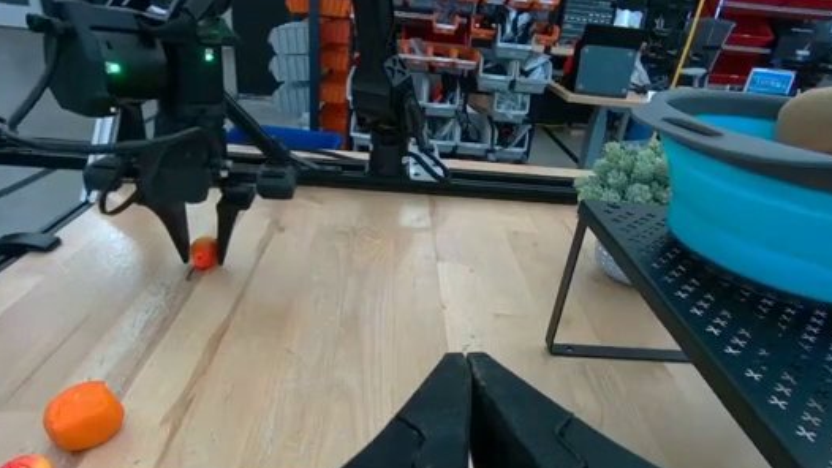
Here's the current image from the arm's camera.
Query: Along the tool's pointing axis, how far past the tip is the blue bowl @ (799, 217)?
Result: 0.127 m.
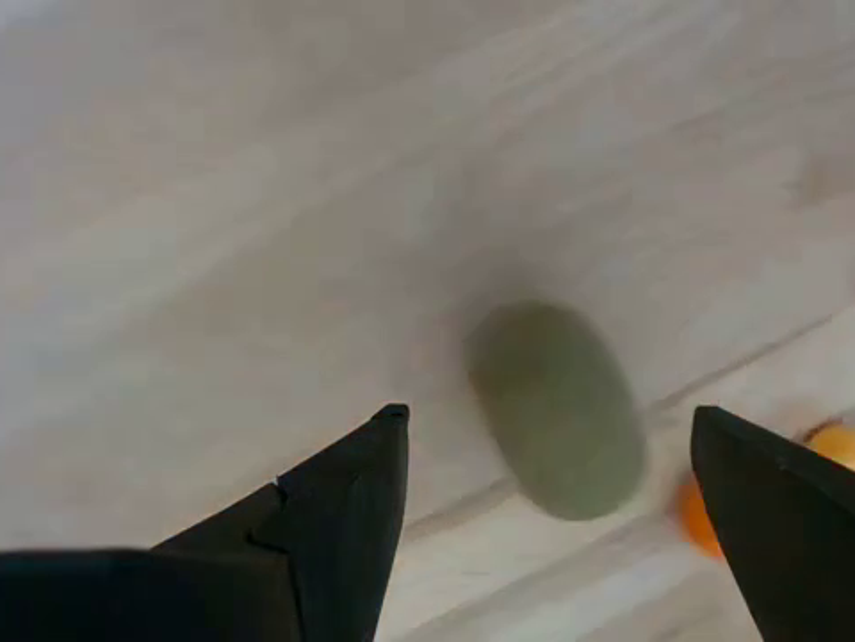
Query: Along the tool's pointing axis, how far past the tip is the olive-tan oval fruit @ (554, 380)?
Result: 0.094 m.
